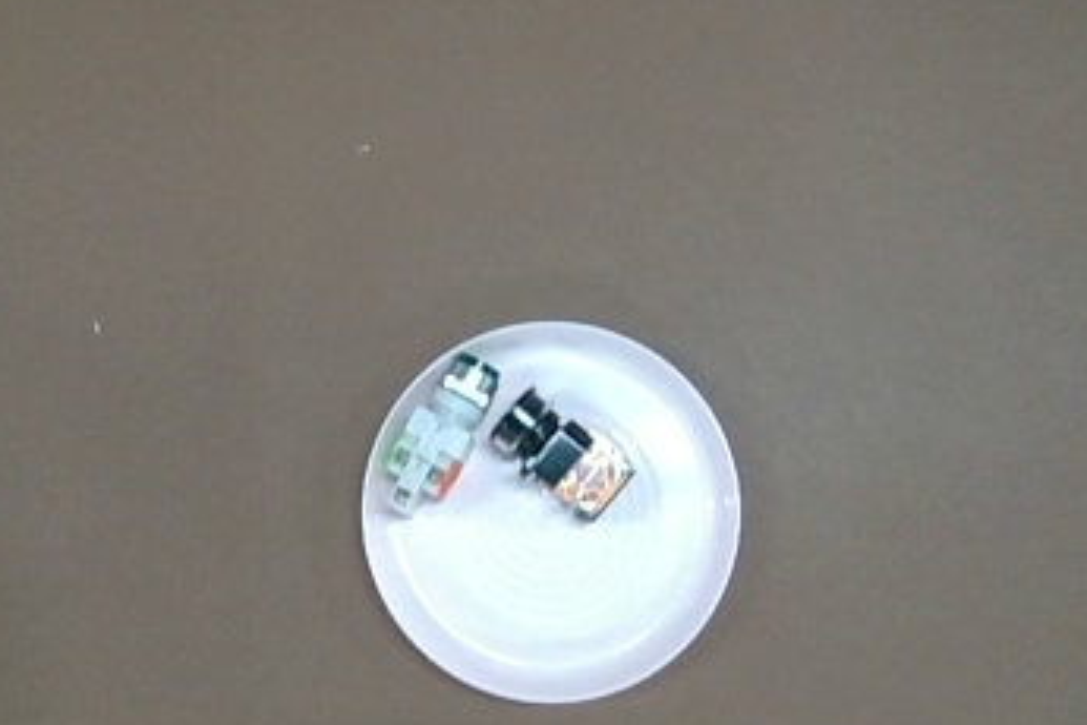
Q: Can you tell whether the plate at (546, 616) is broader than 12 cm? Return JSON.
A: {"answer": true}
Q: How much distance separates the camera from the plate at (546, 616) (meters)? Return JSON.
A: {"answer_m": 0.602}
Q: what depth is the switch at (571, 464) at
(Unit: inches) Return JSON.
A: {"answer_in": 23.4}
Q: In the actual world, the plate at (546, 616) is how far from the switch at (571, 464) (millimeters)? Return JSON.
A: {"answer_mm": 76}
